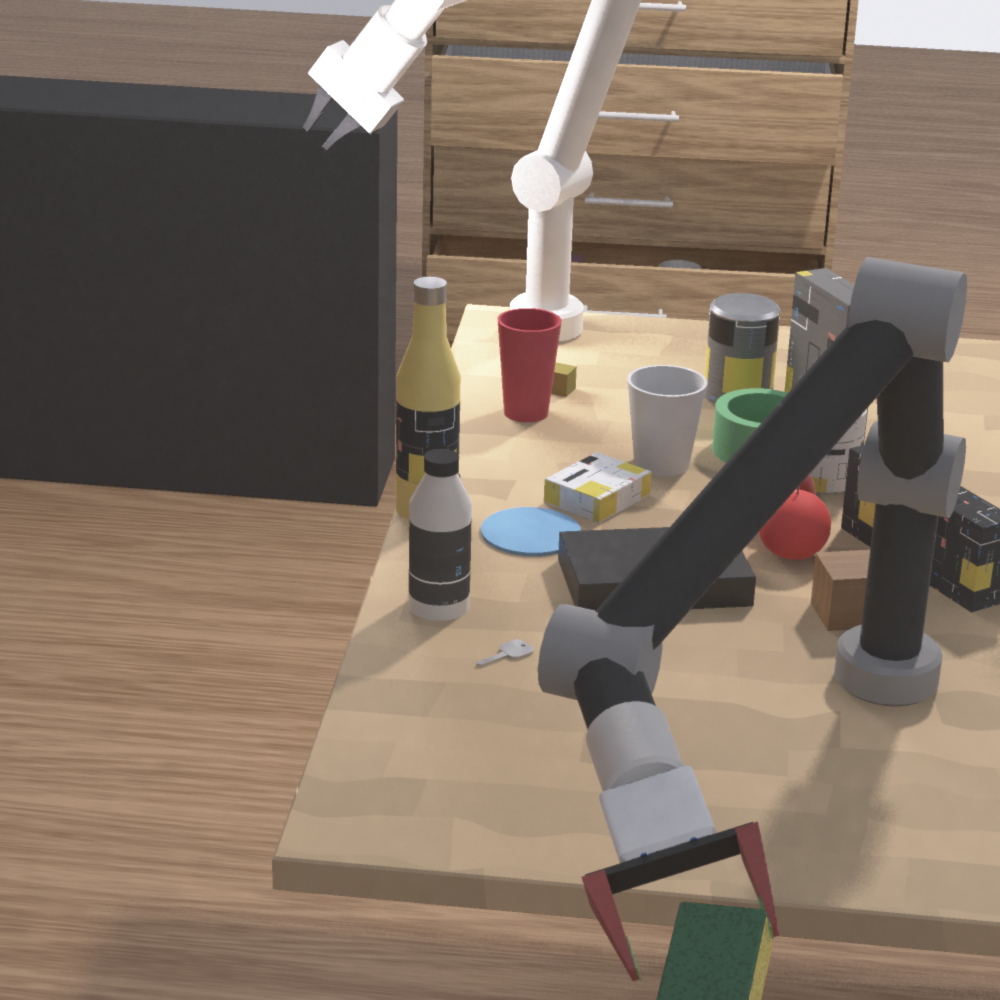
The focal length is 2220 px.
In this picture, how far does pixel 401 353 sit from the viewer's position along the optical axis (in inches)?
167.23

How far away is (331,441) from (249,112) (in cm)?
54.6

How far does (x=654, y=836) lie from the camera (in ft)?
4.776

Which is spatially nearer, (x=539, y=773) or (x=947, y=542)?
(x=539, y=773)

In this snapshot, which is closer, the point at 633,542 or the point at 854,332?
the point at 854,332

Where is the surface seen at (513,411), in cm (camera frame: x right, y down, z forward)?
(1.4, -9.2, 231.6)

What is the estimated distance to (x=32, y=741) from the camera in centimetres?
299.3

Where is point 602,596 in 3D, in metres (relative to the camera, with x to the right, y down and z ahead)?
(0.090, 0.085, 1.947)

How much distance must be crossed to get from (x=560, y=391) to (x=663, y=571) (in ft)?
2.685

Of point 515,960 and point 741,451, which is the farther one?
point 515,960

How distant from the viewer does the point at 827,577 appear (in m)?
1.932

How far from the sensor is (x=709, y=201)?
3789 millimetres

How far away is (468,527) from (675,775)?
476 mm

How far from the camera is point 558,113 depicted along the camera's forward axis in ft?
7.888

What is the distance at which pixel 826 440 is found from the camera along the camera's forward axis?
5.229 feet

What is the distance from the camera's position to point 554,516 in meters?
2.115

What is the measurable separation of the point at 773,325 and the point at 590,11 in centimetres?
38.4
